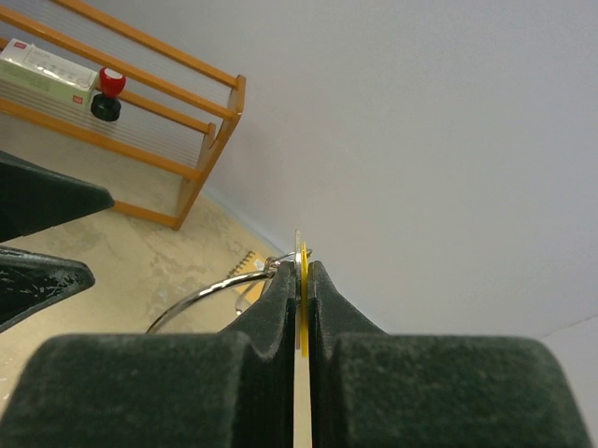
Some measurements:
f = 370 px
Comparing the point at 20,341 and the point at 192,257, the more distant object is the point at 192,257.
Comparing the point at 267,256 and the point at 106,72, the more distant object is the point at 267,256.
Comparing the point at 337,21 and the point at 259,284, the more distant object is the point at 259,284.
